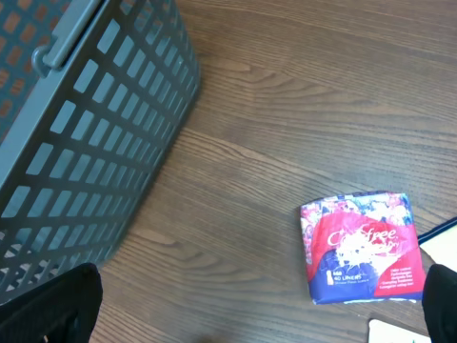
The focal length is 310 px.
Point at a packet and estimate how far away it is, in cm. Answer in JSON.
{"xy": [363, 255], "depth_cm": 34.9}
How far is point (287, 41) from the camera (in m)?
0.47
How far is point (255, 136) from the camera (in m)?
0.46
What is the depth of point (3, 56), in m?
0.41
